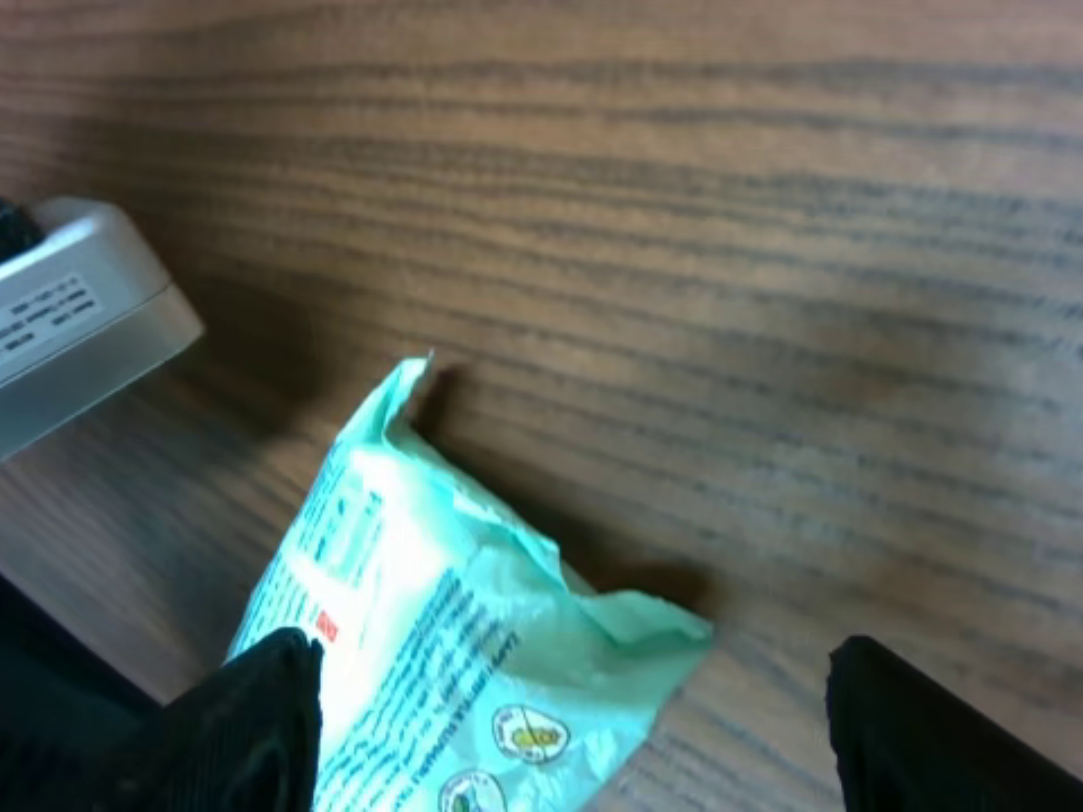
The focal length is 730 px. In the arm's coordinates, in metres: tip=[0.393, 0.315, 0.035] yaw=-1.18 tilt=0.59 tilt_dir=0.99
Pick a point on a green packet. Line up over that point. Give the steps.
Green packet: at (504, 675)
Where the gripper would land: (646, 624)
Offset right in the image ≈ -0.021 m
Offset up in the image ≈ -0.009 m
Image right, in the arm's axes = (cos(yaw), sin(yaw)) = (cos(-1.18), sin(-1.18)) = (0.381, -0.925)
Image up, in the arm's axes = (-sin(yaw), cos(yaw)) = (0.925, 0.381)
Move = offset right * image right + offset up * image up = -0.021 * (0.381, -0.925) + (-0.009) * (0.925, 0.381) = (-0.016, 0.016) m
Target = tip + move = (0.393, 0.315) + (-0.016, 0.016) = (0.377, 0.331) m
Distance to move = sqrt((-0.016)^2 + 0.016^2) = 0.023 m
Lined up before moving (within 0.02 m)? 0.023 >= 0.02, so no
